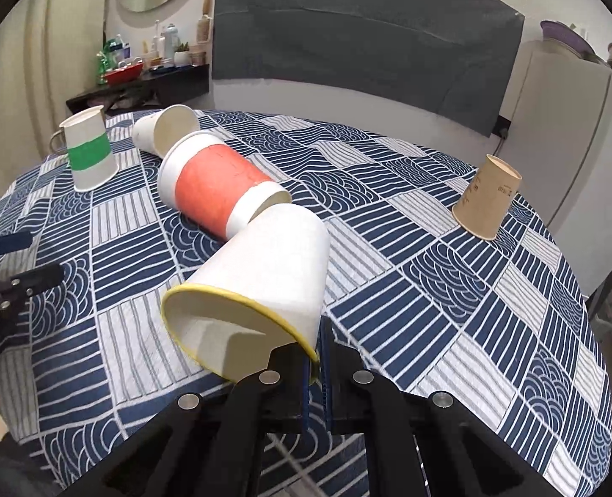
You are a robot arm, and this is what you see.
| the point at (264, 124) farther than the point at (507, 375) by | 279 millimetres. |
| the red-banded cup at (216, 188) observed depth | 164 millimetres. |
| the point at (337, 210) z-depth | 251 millimetres. |
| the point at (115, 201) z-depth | 225 millimetres. |
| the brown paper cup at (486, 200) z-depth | 235 millimetres. |
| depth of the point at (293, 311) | 88 millimetres. |
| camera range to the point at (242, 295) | 81 millimetres. |
